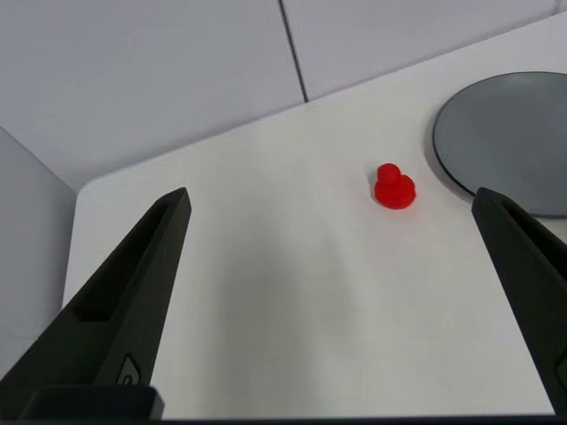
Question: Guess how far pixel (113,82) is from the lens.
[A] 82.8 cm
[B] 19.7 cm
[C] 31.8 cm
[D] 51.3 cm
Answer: D

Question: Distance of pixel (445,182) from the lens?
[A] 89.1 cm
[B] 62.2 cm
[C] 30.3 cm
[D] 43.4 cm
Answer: D

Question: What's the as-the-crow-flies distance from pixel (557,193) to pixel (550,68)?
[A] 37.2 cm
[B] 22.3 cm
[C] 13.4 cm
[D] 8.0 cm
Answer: B

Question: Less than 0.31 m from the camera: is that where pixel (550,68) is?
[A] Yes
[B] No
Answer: B

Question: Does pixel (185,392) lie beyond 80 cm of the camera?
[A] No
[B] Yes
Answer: A

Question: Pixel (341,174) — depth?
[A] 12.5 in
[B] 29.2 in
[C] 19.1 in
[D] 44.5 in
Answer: C

